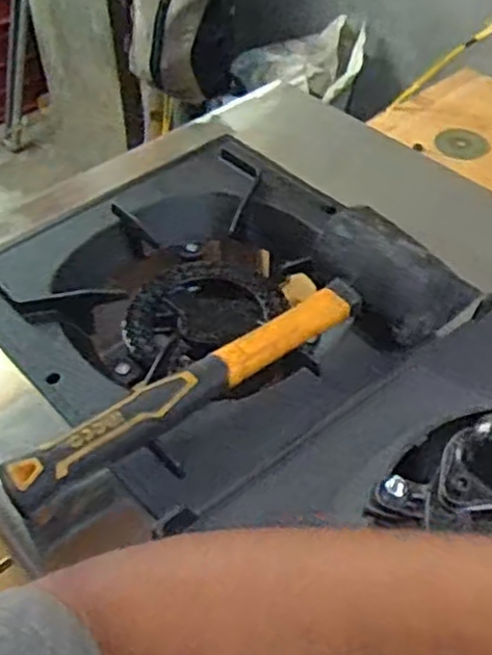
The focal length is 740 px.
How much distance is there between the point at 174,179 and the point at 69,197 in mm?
94

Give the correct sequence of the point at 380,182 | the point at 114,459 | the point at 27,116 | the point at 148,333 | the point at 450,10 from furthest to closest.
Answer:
the point at 27,116, the point at 450,10, the point at 380,182, the point at 148,333, the point at 114,459

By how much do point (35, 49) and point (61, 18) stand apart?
217mm

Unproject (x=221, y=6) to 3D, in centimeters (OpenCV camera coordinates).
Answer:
(-4.6, -59.5, 140.9)

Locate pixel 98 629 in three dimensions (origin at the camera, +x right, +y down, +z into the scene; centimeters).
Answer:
(-6.1, 12.4, 30.0)

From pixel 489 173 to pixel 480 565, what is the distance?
3.127 feet

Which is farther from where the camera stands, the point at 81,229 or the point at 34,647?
the point at 81,229

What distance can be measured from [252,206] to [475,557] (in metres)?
0.424

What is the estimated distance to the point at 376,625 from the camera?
25.7cm

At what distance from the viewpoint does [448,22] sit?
1330 millimetres

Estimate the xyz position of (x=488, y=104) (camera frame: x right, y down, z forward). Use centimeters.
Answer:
(41.3, -37.9, 128.3)

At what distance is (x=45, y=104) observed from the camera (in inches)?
87.84

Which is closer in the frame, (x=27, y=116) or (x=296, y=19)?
(x=296, y=19)

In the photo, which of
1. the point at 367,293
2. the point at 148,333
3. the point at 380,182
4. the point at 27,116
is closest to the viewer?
the point at 367,293

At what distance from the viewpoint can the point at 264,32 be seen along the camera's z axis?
152.4 centimetres

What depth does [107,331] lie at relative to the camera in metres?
0.595

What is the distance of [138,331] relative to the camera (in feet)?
1.936

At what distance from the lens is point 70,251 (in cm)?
60.3

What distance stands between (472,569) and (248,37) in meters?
1.452

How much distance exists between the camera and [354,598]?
10.41 inches

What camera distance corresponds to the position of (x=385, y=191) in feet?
2.253

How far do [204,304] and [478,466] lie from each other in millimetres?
311

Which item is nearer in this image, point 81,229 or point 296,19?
point 81,229
